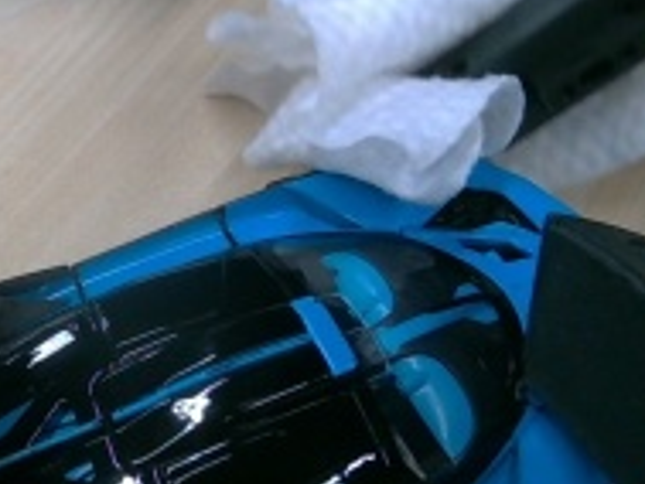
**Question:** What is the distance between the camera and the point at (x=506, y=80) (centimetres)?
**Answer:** 12.3 centimetres.

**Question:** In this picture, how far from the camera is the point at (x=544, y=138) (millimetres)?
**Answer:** 156 millimetres.

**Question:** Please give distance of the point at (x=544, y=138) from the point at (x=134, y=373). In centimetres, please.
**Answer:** 10.1 centimetres.

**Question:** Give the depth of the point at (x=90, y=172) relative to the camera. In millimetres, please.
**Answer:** 147 millimetres.

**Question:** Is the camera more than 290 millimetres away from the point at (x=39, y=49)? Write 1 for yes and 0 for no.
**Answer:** 0

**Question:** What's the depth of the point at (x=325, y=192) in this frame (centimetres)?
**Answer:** 11.8 centimetres.

